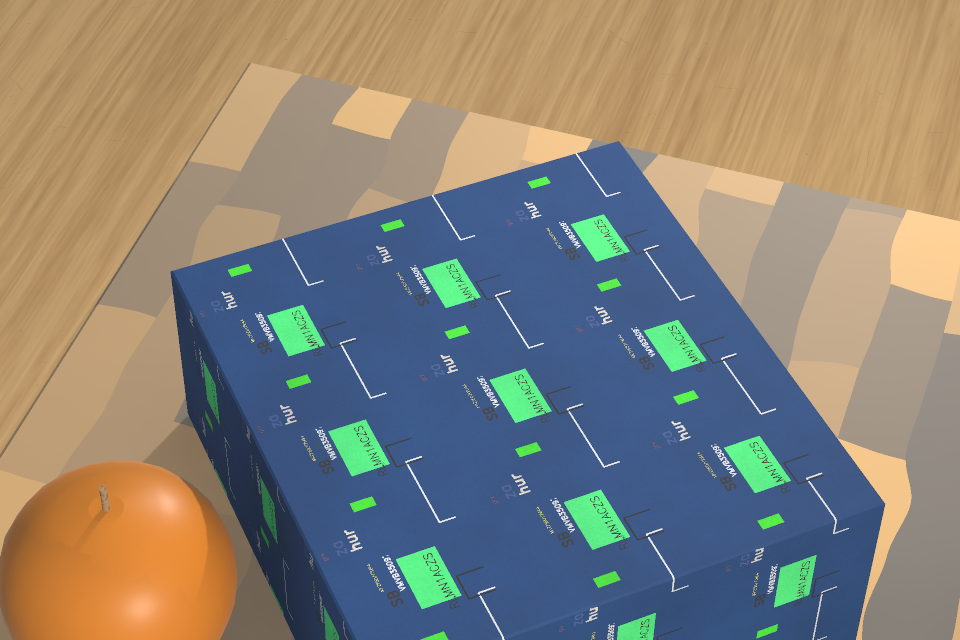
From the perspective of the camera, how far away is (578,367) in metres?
0.771

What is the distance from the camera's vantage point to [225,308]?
789 mm

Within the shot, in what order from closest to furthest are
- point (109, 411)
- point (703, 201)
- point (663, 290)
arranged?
point (663, 290)
point (109, 411)
point (703, 201)

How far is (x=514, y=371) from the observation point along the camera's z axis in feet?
2.524

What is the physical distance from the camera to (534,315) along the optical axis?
0.788 metres

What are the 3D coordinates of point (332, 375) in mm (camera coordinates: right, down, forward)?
(-50, 19, 767)

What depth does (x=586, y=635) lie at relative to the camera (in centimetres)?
71.0

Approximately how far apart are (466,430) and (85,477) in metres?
0.127

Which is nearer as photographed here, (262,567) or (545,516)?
(545,516)

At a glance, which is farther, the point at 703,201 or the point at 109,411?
the point at 703,201

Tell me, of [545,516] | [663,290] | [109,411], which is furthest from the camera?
[109,411]

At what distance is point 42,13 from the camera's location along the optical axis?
220.7 centimetres

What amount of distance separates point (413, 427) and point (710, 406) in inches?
3.95

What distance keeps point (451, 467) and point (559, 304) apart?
84 mm

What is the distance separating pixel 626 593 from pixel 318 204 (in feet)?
0.965

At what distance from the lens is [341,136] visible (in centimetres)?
97.1

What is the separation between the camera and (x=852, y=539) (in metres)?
0.738

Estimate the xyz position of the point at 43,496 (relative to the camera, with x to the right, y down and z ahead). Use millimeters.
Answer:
(-144, 58, 742)

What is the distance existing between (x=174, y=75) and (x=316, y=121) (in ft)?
3.920

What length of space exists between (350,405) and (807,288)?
9.26 inches

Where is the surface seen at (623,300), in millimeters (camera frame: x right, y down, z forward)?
(50, -7, 794)

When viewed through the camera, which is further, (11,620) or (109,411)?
(109,411)

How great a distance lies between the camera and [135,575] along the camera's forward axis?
720 mm
